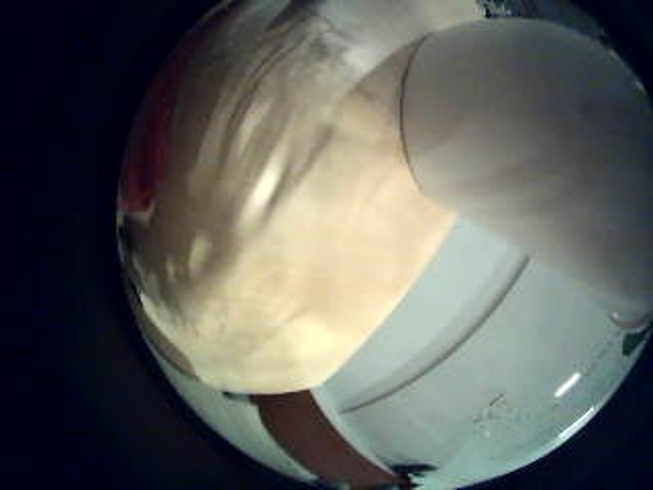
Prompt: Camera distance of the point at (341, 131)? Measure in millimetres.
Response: 69 millimetres

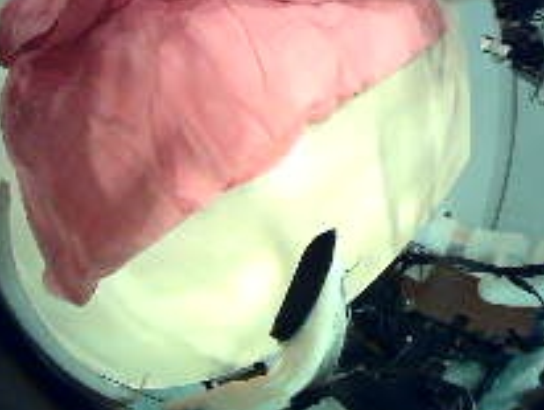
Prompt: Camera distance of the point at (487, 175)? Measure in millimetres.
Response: 757 millimetres

